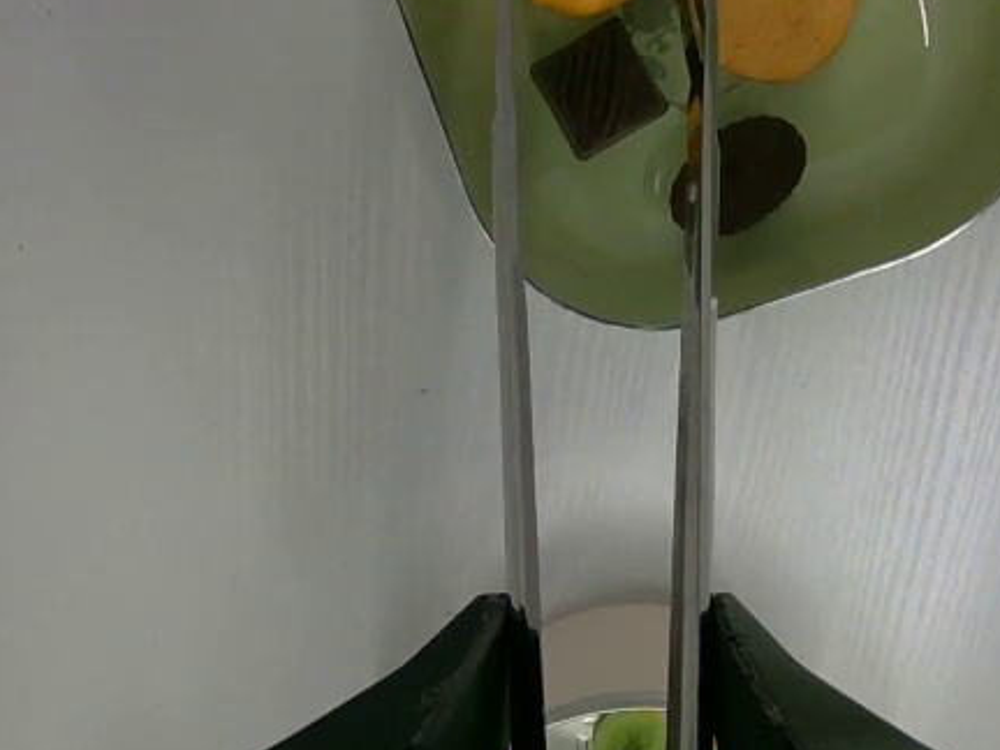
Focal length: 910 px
[INFO] pale green rounded-square dish (x, y): (934, 130)
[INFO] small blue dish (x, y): No small blue dish visible
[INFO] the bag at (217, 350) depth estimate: Not found
